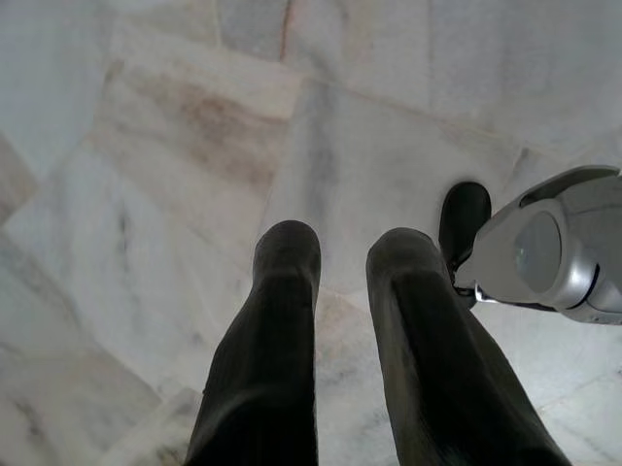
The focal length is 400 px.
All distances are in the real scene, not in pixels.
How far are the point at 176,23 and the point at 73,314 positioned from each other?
584mm

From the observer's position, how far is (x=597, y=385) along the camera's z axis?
2.029ft

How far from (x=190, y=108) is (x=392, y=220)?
38.1 centimetres

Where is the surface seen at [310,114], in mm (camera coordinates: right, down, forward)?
(-7, -188, 622)

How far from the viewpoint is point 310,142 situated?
63.0cm

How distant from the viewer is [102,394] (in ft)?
2.689

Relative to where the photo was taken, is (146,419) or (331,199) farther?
(146,419)

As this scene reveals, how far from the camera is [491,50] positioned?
56.1cm

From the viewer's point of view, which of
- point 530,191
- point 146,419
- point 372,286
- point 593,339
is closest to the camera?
point 372,286

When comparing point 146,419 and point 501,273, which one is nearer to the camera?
point 501,273

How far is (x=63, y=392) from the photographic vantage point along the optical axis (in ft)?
2.767

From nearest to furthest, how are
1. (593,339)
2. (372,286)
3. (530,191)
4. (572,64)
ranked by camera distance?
(372,286)
(530,191)
(572,64)
(593,339)

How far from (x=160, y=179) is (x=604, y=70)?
694mm

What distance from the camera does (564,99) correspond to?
557 millimetres

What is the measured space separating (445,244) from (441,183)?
0.311 ft

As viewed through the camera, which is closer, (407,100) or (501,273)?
(501,273)

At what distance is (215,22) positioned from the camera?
2.040 feet

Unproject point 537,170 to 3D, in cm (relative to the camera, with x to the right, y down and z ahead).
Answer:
(33.0, -9.3, 58.2)

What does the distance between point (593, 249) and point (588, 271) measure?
0.044 ft

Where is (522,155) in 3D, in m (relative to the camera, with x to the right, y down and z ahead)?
(0.307, -0.115, 0.582)

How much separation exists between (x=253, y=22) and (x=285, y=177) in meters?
0.243

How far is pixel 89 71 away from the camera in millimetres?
676

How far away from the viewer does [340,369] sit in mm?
689
